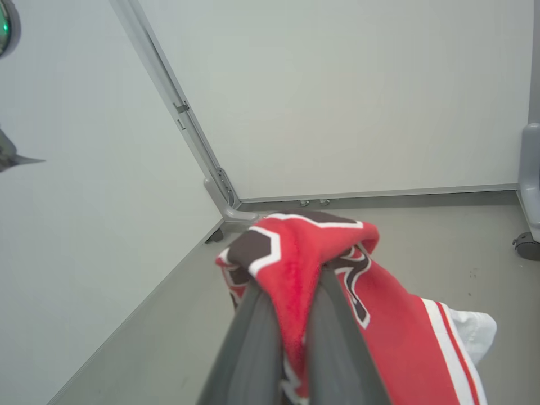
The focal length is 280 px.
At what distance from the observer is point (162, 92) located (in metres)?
0.862

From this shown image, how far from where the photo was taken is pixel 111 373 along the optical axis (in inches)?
30.25

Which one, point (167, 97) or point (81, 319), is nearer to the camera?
point (81, 319)

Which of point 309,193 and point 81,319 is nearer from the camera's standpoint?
point 81,319

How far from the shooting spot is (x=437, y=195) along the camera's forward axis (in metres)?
0.839

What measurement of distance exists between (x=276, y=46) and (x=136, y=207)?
1.956 feet

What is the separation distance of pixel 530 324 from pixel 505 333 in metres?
0.049

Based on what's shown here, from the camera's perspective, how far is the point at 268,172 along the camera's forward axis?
3.339 ft

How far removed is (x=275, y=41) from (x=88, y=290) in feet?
2.658

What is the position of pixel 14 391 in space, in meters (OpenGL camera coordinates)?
(-0.558, -0.411, -0.590)

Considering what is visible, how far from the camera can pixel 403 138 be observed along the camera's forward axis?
72.3 cm

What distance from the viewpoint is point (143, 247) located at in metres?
0.824

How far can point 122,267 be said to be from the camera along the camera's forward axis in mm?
777

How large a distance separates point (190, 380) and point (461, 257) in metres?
0.709

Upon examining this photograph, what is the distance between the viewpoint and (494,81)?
0.563m

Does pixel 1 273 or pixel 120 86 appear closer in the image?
pixel 1 273

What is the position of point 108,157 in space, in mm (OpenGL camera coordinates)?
(-427, 120, -745)
